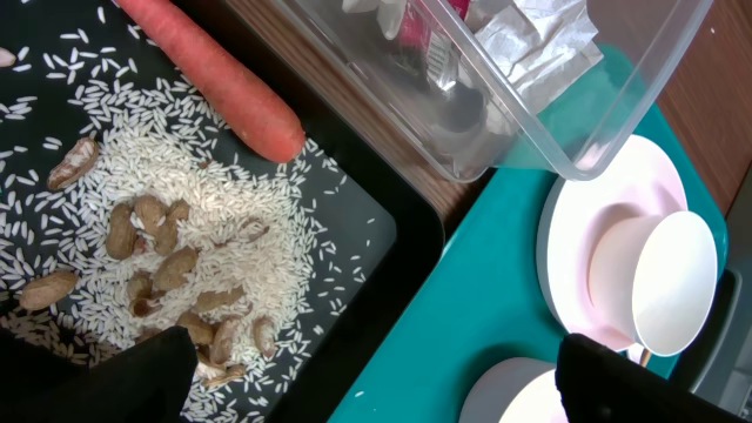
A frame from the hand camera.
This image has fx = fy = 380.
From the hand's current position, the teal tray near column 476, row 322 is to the right.
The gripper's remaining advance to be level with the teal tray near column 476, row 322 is 5.9 in.
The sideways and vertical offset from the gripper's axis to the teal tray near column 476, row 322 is 3.0 in right and 5.1 in down.
